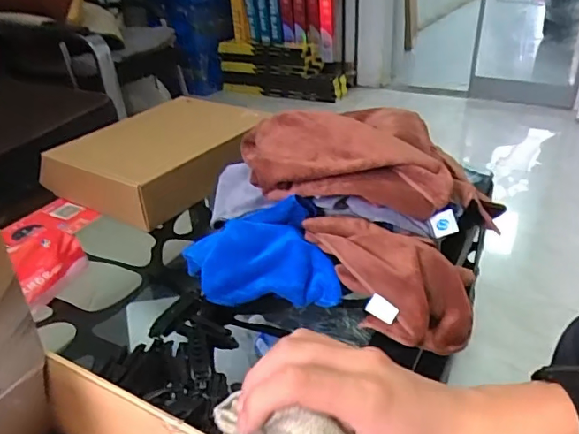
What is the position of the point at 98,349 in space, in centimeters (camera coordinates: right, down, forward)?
(-23.1, 16.1, 60.7)

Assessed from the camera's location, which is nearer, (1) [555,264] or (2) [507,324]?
(2) [507,324]

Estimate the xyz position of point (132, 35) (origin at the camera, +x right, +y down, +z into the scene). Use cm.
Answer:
(-75.1, -86.5, 239.5)

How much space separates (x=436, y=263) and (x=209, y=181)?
49.2 centimetres

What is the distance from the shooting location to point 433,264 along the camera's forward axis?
1.901 ft

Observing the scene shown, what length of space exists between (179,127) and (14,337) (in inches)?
30.72

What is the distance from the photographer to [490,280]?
4.951ft

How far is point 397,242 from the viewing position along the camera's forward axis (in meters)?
0.595

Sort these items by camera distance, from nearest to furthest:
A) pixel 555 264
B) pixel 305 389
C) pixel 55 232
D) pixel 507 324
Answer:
pixel 305 389, pixel 55 232, pixel 507 324, pixel 555 264

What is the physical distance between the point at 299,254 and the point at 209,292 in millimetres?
121

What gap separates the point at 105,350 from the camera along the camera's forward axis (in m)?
0.605

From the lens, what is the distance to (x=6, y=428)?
46.4 cm

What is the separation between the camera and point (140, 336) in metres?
0.946

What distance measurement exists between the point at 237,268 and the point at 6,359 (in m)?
0.284

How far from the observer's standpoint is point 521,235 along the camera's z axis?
5.369 feet

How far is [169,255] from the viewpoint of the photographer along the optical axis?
81.5 centimetres

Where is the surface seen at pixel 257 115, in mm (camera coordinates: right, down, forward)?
(-65, -209, 1034)

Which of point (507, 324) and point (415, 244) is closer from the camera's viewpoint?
point (415, 244)

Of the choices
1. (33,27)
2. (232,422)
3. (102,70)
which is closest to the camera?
(232,422)

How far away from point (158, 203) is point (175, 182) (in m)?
0.049

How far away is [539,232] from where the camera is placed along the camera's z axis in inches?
65.64

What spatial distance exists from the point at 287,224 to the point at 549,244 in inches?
50.16

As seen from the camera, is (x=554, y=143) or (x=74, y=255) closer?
(x=74, y=255)
